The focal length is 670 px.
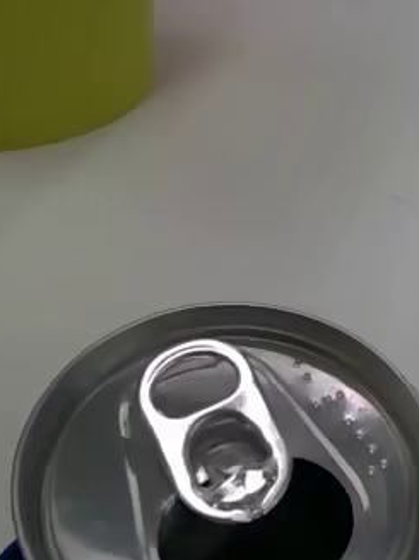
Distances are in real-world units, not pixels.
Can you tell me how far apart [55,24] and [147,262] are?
124 mm

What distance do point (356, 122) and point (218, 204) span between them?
10.2 centimetres

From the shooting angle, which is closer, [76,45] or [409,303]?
[409,303]

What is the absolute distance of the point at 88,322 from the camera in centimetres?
25.1

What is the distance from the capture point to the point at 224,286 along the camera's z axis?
26.3cm

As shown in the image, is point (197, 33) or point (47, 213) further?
point (197, 33)

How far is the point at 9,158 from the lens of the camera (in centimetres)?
34.0

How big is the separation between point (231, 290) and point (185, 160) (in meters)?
0.096

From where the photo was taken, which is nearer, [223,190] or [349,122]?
[223,190]

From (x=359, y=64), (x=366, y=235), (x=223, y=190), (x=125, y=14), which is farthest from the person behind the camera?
(x=359, y=64)

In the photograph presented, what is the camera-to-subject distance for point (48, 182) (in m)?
0.322

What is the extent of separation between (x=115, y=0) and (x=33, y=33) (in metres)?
0.045

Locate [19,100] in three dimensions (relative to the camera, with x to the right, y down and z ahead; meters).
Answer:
(-0.090, -0.086, 0.329)

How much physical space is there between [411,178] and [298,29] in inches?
7.15

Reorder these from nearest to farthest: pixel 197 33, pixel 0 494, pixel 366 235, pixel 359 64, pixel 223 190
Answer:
pixel 0 494
pixel 366 235
pixel 223 190
pixel 359 64
pixel 197 33

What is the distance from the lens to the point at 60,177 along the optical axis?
12.79 inches

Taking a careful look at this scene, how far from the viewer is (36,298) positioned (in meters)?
0.262

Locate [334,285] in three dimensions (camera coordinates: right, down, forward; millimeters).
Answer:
(49, 2, 261)

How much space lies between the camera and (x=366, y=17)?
46.2cm

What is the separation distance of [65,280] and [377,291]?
12.2cm

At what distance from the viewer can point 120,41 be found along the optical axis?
1.127ft

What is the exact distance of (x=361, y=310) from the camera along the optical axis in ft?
0.820

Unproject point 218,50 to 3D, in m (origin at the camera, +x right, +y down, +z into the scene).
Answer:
(0.006, -0.144, 0.427)
